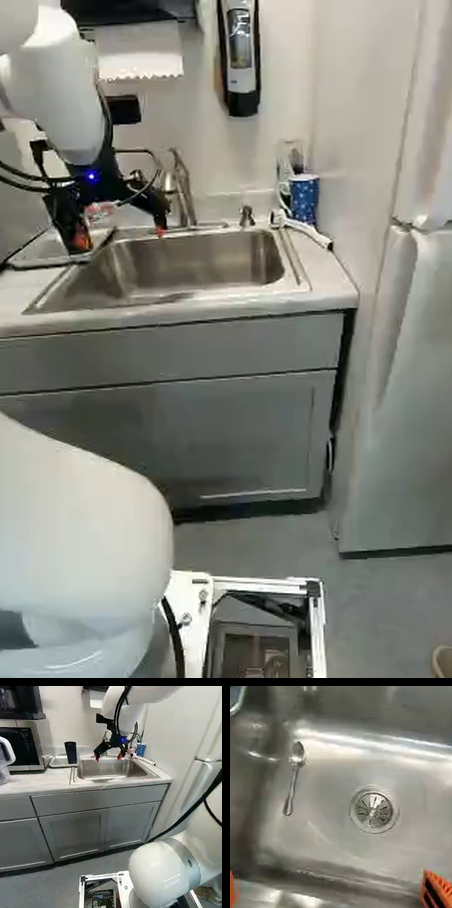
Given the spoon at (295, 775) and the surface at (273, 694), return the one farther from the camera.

the spoon at (295, 775)

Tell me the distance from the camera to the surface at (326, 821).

approx. 53.4 cm

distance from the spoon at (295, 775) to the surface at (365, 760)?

approx. 17.1 cm

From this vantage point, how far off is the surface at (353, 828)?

approx. 53.4 cm

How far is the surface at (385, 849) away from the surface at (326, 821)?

approx. 14.5 cm

